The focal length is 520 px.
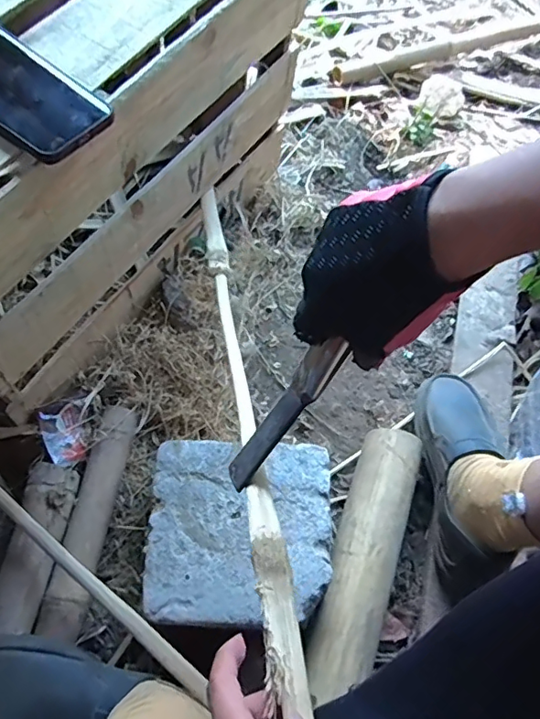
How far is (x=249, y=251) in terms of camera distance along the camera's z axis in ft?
2.663

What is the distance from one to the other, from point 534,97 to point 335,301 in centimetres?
102.2

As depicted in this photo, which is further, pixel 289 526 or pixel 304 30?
pixel 304 30

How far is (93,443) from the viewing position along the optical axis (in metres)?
0.633

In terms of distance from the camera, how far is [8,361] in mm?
540

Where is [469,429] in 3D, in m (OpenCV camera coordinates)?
(0.238, 0.086, 0.639)

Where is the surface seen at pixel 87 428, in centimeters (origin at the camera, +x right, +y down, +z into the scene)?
(-23.4, 8.9, 65.0)

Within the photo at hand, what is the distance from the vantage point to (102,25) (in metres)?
0.504

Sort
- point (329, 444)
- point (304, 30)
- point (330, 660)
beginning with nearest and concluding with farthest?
point (330, 660)
point (329, 444)
point (304, 30)

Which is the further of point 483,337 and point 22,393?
point 483,337

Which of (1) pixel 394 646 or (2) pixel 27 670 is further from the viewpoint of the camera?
(1) pixel 394 646

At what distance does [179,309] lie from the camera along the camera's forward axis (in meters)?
0.721

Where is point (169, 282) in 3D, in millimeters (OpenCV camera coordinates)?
(-142, -107, 738)

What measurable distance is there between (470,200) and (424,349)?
0.539 meters

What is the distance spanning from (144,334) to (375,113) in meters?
0.645

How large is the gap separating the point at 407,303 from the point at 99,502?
44.6 cm

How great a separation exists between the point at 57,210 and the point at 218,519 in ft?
1.118

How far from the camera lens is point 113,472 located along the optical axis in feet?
2.034

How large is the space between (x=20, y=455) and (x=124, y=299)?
0.248 m

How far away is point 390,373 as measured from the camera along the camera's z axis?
30.66 inches

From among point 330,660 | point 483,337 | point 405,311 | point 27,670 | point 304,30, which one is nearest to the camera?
point 405,311

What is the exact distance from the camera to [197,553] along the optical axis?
52.3 cm

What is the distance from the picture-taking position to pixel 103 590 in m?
0.498
